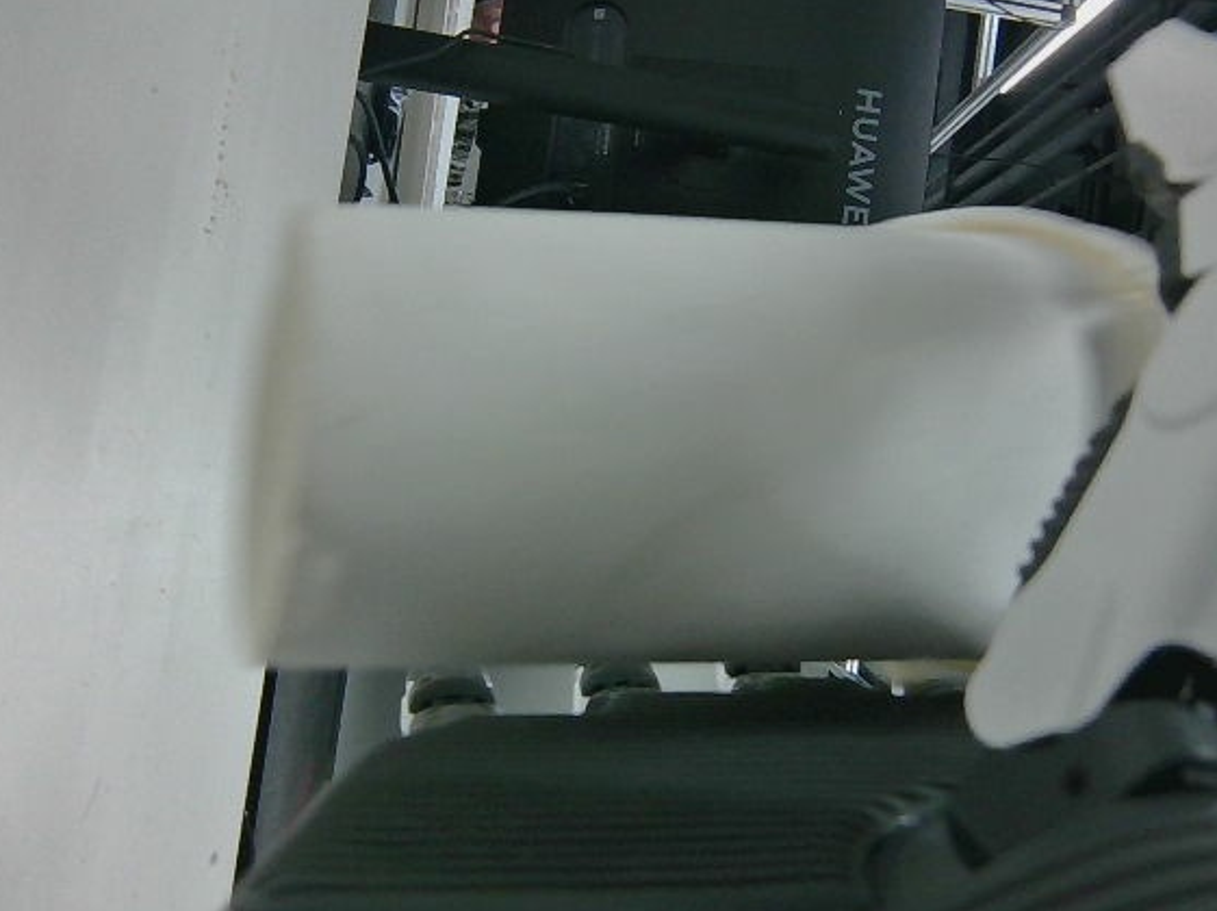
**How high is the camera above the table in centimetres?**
13.9 cm

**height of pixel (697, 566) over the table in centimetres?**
15.0 cm

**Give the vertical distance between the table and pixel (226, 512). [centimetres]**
0.0 cm

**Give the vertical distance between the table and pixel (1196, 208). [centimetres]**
19.2 cm

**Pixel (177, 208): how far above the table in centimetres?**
0.0 cm

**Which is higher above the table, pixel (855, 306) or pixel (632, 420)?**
pixel (855, 306)

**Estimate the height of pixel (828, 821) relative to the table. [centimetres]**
16.3 cm

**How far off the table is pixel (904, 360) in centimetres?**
17.0 cm

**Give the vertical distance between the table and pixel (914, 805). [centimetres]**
17.2 cm

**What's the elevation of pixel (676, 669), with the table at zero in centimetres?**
15.0 cm

